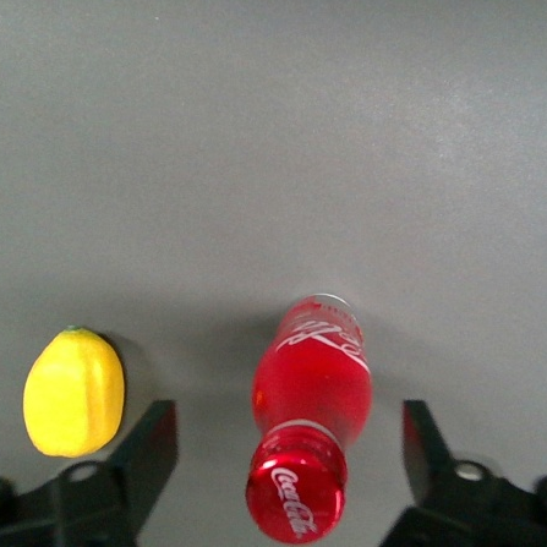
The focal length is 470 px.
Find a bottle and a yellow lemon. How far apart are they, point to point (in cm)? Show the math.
Bottle: pixel (311, 382), depth ≈ 16.0 cm
Yellow lemon: pixel (75, 388), depth ≈ 26.8 cm
Gap across the image ≈ 14.0 cm
Depth gap = 26.8 - 16.0 = 10.8 cm
Straight-line distance = √(gap across the image² + depth gap²) = √(14.0² + 10.8²) = 17.7 cm
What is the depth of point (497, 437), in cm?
30.2
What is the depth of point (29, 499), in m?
0.101
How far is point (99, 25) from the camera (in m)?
0.290
